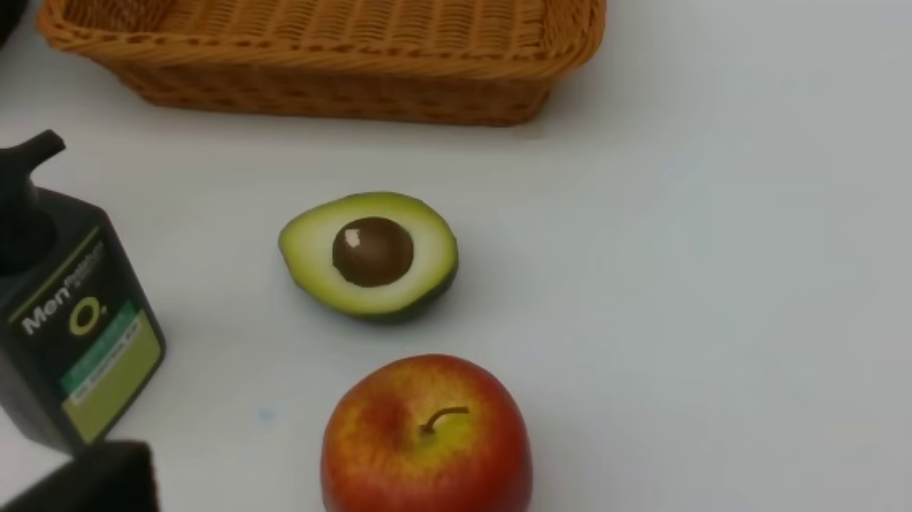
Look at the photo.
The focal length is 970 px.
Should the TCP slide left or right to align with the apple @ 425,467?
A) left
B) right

A) left

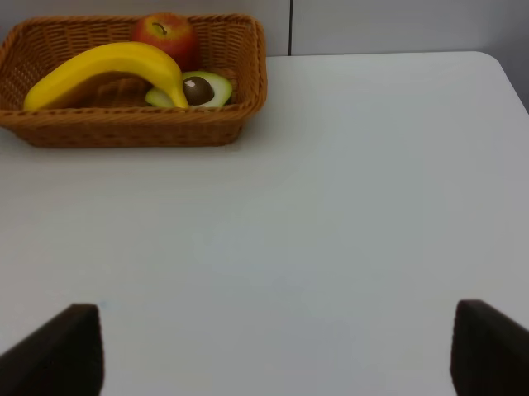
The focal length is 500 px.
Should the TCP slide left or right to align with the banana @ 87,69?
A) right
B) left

B) left

